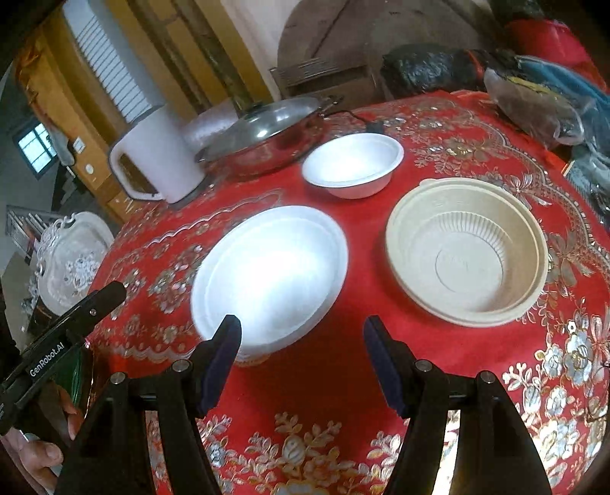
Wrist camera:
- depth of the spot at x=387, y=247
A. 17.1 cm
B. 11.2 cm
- A
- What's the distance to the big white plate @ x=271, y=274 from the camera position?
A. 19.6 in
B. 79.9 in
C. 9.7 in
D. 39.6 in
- C
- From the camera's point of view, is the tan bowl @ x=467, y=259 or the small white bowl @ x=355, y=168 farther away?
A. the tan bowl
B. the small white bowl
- B
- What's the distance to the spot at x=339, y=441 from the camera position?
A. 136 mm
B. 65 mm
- A
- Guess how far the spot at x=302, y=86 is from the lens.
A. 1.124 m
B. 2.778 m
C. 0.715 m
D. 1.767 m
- C
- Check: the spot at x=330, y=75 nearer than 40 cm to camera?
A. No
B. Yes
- A
